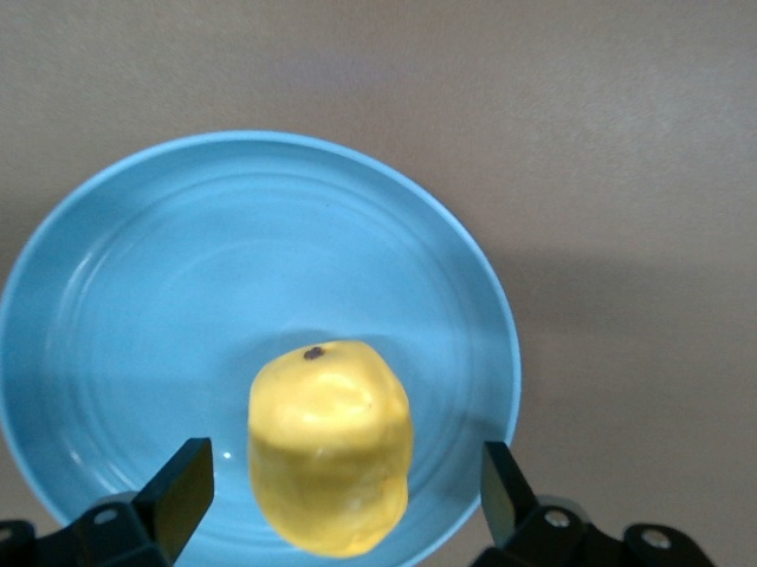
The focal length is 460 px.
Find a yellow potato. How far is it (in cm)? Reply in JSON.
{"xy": [332, 447], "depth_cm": 15.7}
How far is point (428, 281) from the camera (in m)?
0.189
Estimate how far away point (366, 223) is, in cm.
18.3
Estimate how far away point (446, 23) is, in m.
0.170
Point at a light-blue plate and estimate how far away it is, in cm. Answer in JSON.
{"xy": [143, 272], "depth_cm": 18.1}
